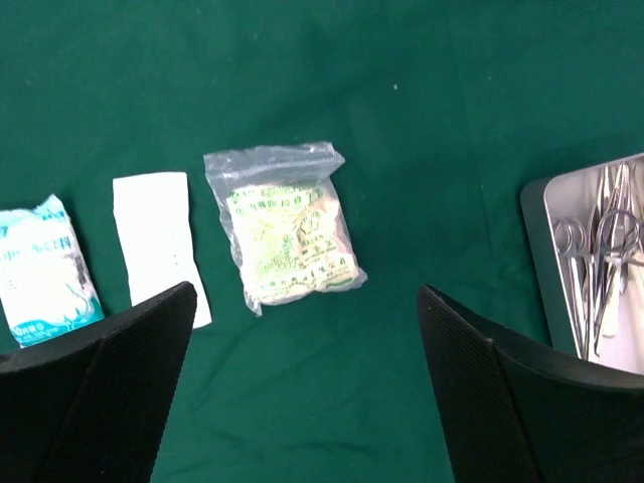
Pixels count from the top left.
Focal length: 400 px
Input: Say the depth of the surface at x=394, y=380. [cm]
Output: Maybe 30.9 centimetres.
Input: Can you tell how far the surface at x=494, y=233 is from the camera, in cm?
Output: Roughly 30.0 centimetres.
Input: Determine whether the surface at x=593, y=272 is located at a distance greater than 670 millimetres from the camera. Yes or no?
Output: No
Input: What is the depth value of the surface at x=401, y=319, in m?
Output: I'd estimate 0.303 metres.
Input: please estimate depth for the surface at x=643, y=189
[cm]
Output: The camera is 30.1 centimetres from the surface at x=643, y=189.
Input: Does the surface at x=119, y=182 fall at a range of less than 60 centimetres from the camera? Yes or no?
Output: Yes
